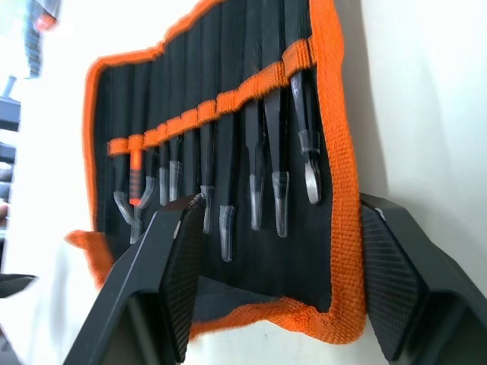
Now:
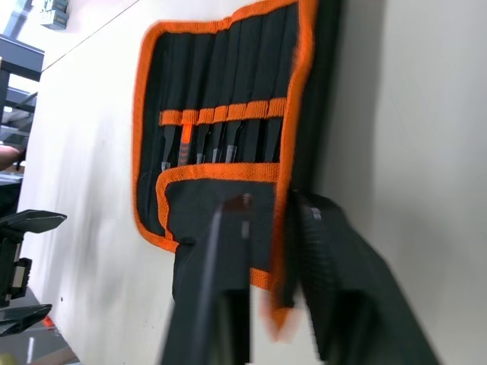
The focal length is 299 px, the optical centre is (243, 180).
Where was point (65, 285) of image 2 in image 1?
[42, 343]
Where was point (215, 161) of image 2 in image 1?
moved
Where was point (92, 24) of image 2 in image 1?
[59, 71]
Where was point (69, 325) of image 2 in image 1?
out of view
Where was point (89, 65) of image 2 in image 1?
[58, 111]
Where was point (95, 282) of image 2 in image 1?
[67, 339]
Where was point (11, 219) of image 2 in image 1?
out of view
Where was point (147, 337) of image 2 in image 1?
out of view
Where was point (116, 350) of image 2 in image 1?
out of view
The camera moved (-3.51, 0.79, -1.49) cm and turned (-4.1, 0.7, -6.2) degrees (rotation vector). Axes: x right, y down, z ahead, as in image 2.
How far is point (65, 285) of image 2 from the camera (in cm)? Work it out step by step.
Same point in image 1: (42, 343)
Lens distortion: small
Corrected for the turn = (42, 343) rotated by (4.1, -0.7, 6.2) degrees = (28, 296)
Disparity in x = 28 − 65 = -37 px
Pixels from centre = 28 − 243 = -215 px
Depth = (focal length × move right − pixels from centre × move ahead) ÷ disparity = (299 × (-3.51) − (-215) × (-1.49)) ÷ (-37) = (-1049.49 − 320.35) ÷ (-37) = -1369.84 ÷ (-37) = 37.0 cm
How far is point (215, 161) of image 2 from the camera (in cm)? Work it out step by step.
Same point in image 1: it moved, so can't triangulate
Depth by eye ≈ 18.0 cm
